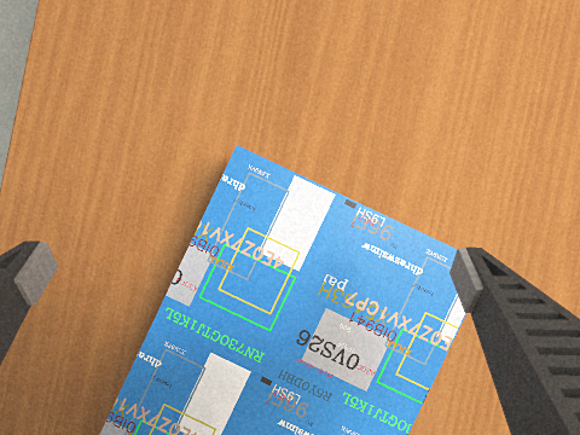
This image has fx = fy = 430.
(1) Is the book on the gripper's line, within 5 cm? Reply YES or NO.
Solution: NO
(2) Do we move right or left to line up with the spot at column 364, row 283?
Solution: right
(3) What side-to-side motion aligns the claw with the spot at column 100, row 418? I need it in cm. Positive means left.
Solution: 9
(4) Give the straight-line distance between the spot at column 270, row 64 and the tool tip. I need it in cm.
Solution: 15
(5) The book: how far in front of the fingers, along the direction the hand points? I need it in cm.
Solution: 4
(6) Would the gripper still be short of the spot at column 364, row 283 after advancing 8 cm in the direction it points? Reply YES or NO.
Solution: NO
